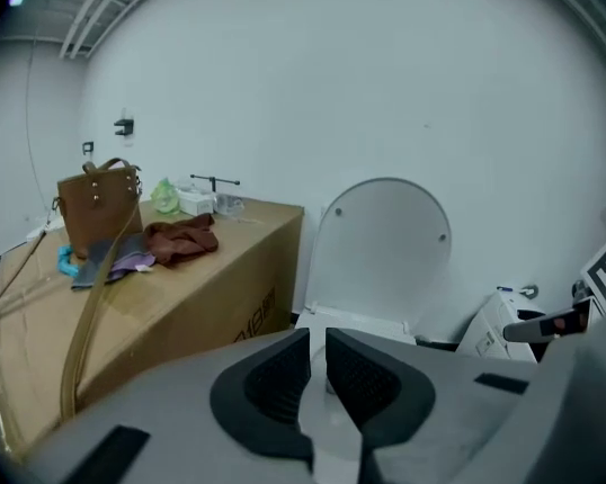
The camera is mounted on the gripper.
Where in the image can you see the upright lid?
(383, 245)
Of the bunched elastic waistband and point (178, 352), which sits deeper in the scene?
The camera can't see the bunched elastic waistband from here.
